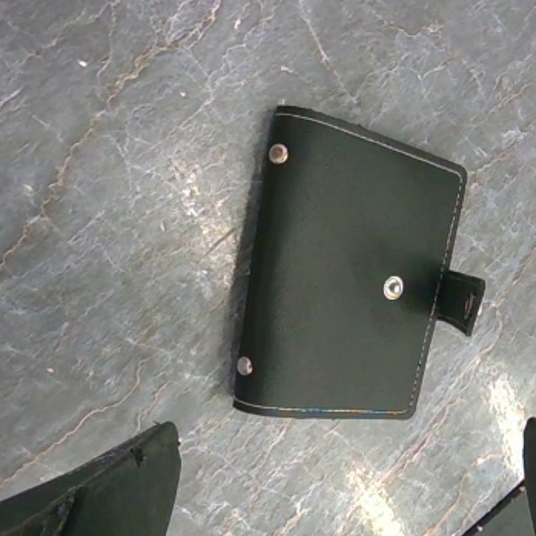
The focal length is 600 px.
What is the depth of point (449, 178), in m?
0.234
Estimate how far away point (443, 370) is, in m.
0.273
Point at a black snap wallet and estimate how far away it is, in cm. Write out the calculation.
Location: (354, 281)
Edges: (347, 417), (386, 138)
Span in the image = sqrt((386 - 347)^2 + (417 - 138)^2) = 282 px
Real span: about 10.3 cm
Depth = focal length * real span / span in the image = 600 * 10.3 / 282 = 21.9 cm
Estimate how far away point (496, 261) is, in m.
0.273
